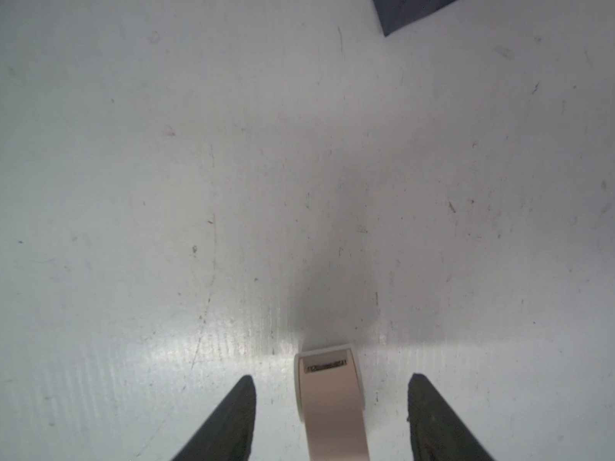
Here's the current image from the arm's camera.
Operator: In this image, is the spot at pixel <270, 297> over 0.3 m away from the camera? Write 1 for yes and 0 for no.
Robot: 0
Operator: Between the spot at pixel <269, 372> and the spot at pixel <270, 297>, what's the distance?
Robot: 0.034 m
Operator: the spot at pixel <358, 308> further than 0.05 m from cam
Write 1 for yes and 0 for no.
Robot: 1
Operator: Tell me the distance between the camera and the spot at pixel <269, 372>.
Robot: 0.120 m
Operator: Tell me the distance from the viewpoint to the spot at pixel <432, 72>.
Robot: 0.108 m
